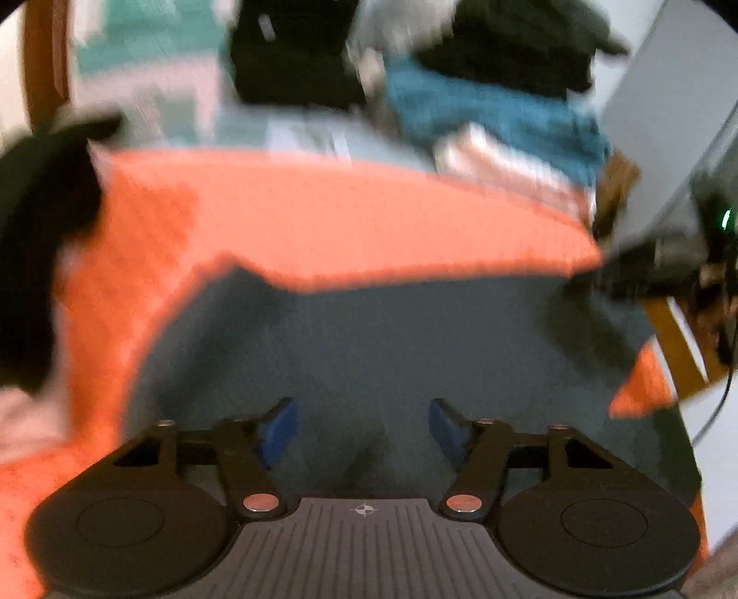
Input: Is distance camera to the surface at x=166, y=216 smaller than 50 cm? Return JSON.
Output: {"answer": true}
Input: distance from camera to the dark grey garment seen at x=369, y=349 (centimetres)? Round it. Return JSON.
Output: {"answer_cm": 22}
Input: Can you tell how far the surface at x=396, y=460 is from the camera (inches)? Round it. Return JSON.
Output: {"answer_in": 7}
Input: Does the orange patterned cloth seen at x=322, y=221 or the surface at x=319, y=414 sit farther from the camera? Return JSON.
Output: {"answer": "orange patterned cloth seen at x=322, y=221"}
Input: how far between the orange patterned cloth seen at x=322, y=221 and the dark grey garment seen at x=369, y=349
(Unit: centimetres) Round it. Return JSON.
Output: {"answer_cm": 15}
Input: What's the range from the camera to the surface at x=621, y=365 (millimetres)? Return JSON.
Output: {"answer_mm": 307}
